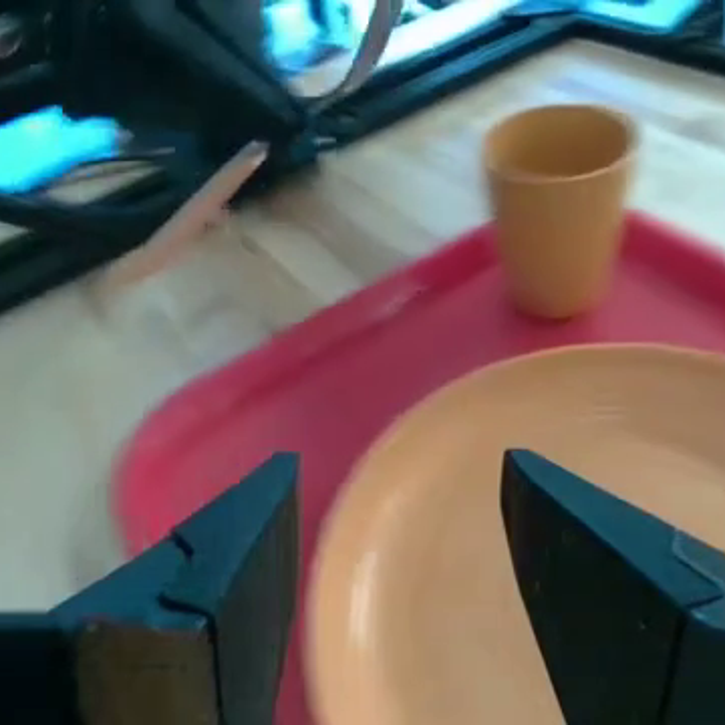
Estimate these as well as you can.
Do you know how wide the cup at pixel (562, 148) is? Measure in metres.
about 0.066 metres
